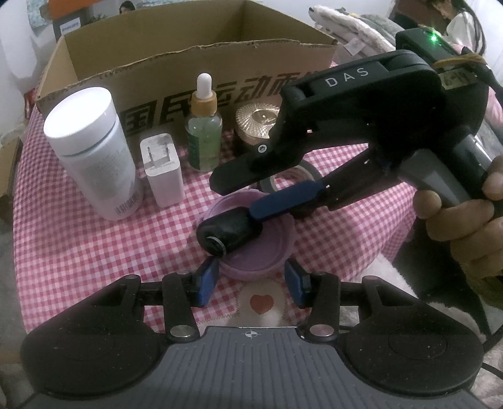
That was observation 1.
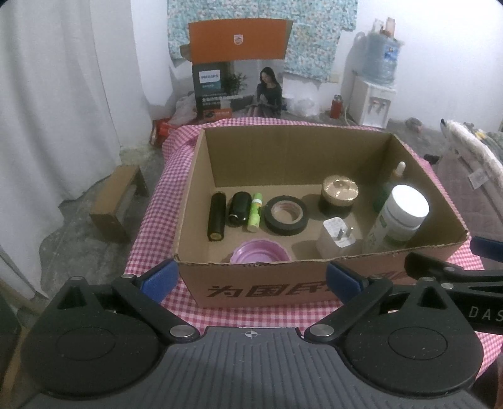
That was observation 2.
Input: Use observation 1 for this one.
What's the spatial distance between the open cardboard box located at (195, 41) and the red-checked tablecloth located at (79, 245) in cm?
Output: ~35.7 centimetres
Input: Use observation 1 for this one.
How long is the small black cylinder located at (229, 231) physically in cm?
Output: ~4.2 centimetres
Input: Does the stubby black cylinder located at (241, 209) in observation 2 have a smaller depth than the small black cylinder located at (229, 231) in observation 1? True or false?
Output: False
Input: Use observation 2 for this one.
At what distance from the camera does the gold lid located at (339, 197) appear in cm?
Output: ~32.6 centimetres
